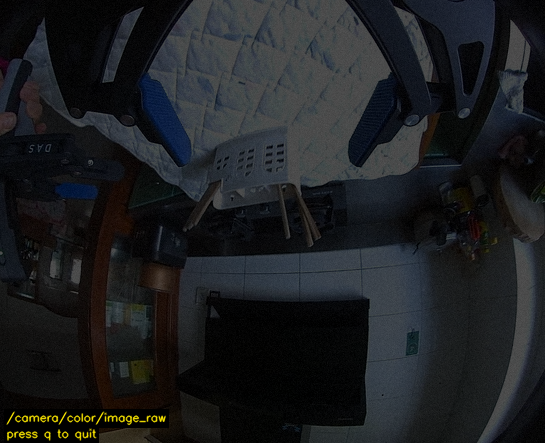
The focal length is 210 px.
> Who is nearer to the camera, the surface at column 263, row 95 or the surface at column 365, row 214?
the surface at column 263, row 95
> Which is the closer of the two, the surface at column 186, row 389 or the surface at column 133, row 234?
the surface at column 186, row 389
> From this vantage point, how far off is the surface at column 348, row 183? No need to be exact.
0.66 meters
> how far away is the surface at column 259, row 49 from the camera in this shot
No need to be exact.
0.24 meters
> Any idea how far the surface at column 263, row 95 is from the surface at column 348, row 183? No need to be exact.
0.44 meters
